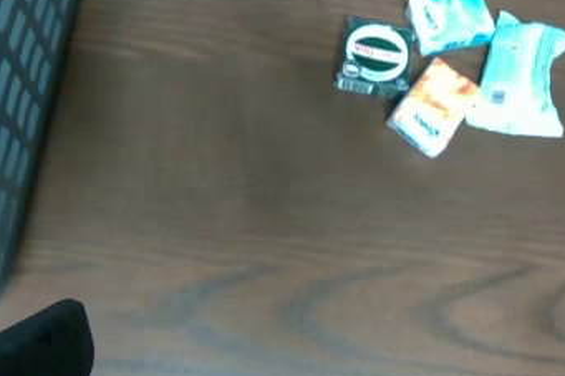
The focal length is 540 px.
| claw tip to the teal packet @ <451, 19> distance | 437 mm |
